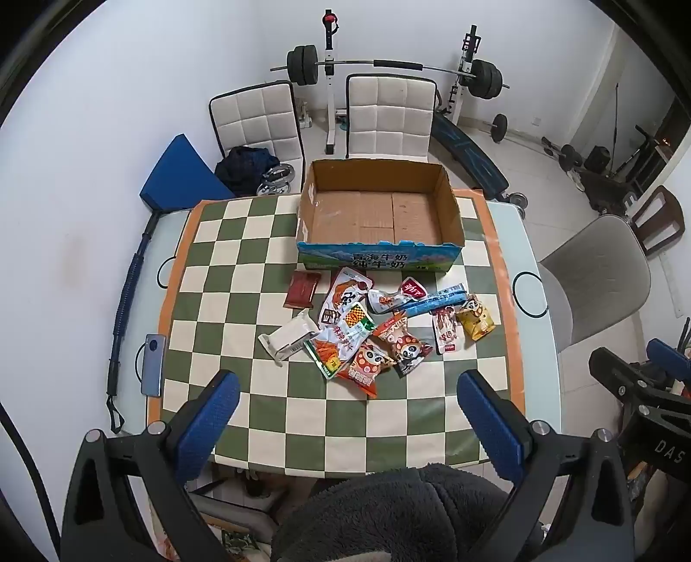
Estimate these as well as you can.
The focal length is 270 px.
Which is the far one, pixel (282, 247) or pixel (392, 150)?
pixel (392, 150)
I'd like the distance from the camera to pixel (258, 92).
roughly 0.869 m
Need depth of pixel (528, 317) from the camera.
roughly 0.488 m
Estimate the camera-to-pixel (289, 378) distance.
roughly 0.455 m
